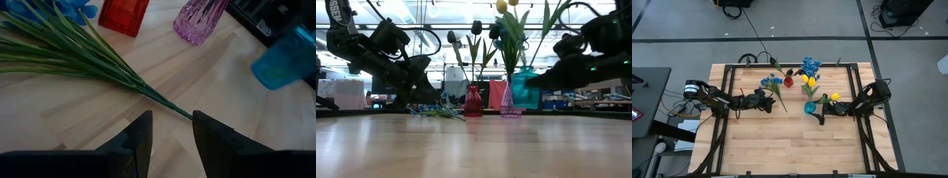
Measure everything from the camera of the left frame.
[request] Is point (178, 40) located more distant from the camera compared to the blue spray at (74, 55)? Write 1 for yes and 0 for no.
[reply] 1
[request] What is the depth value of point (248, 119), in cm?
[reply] 23.9 cm
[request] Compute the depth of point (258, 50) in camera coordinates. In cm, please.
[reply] 44.6 cm
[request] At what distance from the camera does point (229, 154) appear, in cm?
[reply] 6.0 cm
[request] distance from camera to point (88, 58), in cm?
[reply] 14.6 cm
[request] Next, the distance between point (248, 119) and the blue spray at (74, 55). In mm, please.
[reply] 244 mm
